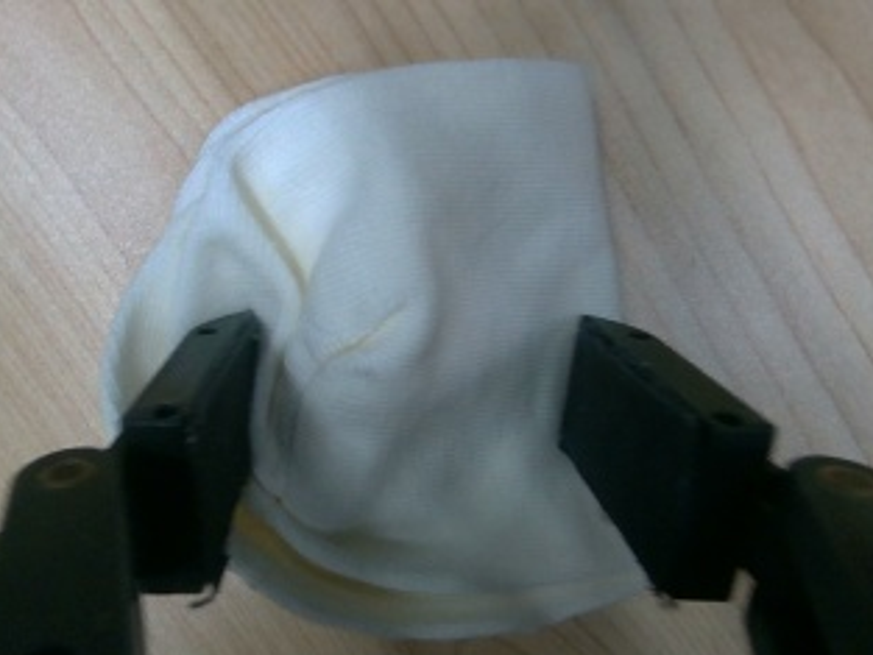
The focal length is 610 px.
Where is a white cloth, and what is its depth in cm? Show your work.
Location: (389, 210)
Edges: (336, 78), (386, 633)
Apparent span = √((386 - 336)² + (633 - 78)²) = 557 px
True span ≈ 8.4 cm
Distance = focal length · true span / apparent span = 610 · 8.4 / 557 = 9.2 cm
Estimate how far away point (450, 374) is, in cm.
8.8
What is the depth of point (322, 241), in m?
0.086
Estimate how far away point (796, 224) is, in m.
0.111
